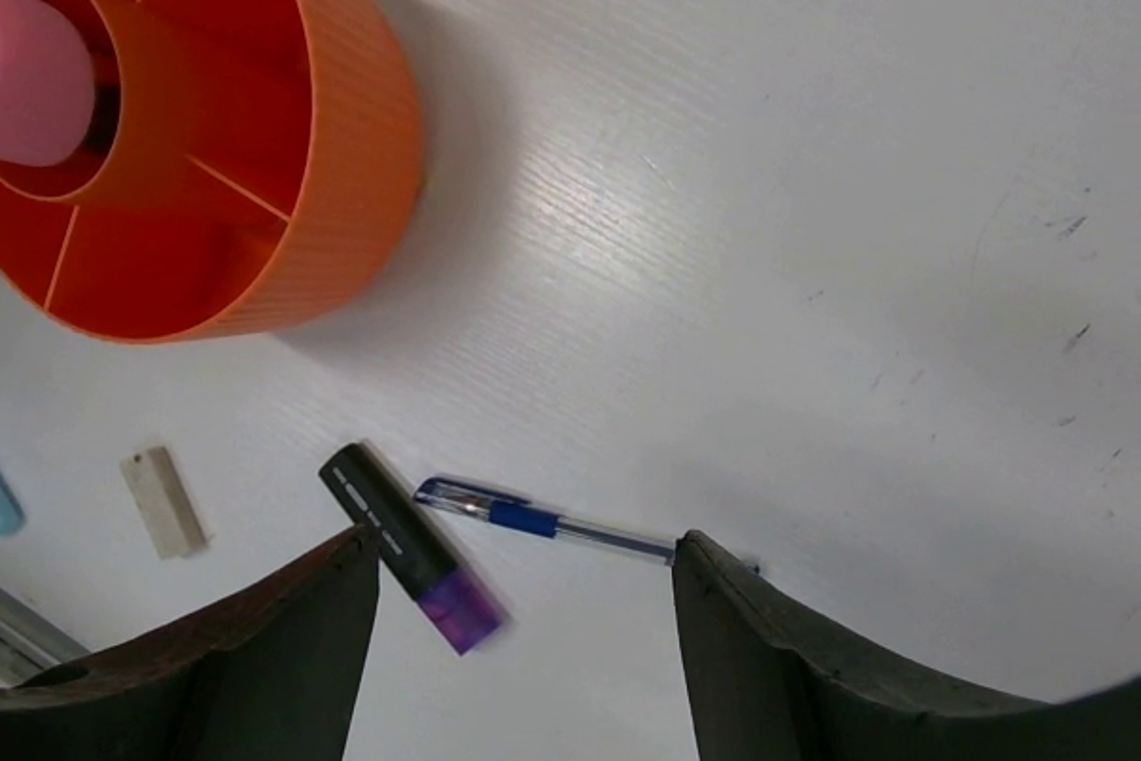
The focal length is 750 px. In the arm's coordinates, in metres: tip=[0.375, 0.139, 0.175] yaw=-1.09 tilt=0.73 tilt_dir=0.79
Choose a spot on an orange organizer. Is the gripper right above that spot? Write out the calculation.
Orange organizer: pixel (252, 194)
Going straight down, the gripper lands at: (647, 428)
Offset right in the image ≈ -0.109 m
Offset up in the image ≈ 0.083 m
Image right, in the arm's axes = (cos(yaw), sin(yaw)) = (cos(-1.09), sin(-1.09)) = (0.462, -0.887)
Image up, in the arm's axes = (-sin(yaw), cos(yaw)) = (0.887, 0.462)
Move = offset right · image right + offset up · image up = -0.109 · (0.462, -0.887) + 0.083 · (0.887, 0.462) = (0.023, 0.135) m
New position = tip + move = (0.375, 0.139) + (0.023, 0.135) = (0.398, 0.274) m
Length of the move = √(0.023² + 0.135²) = 0.137 m
Lined up (within 0.02 m)? 0.137 ≥ 0.02, so no
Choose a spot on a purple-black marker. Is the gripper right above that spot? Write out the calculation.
Purple-black marker: pixel (415, 553)
Going straight down, the gripper lands at: (647, 428)
Offset right in the image ≈ -0.098 m
Offset up in the image ≈ -0.057 m
Image right, in the arm's axes = (cos(yaw), sin(yaw)) = (cos(-1.09), sin(-1.09)) = (0.462, -0.887)
Image up, in the arm's axes = (-sin(yaw), cos(yaw)) = (0.887, 0.462)
Move = offset right · image right + offset up · image up = -0.098 · (0.462, -0.887) + (-0.057) · (0.887, 0.462) = (-0.096, 0.061) m
New position = tip + move = (0.375, 0.139) + (-0.096, 0.061) = (0.279, 0.200) m
Length of the move = √((-0.096)² + 0.061²) = 0.114 m
Lined up (within 0.02 m)? 0.114 ≥ 0.02, so no
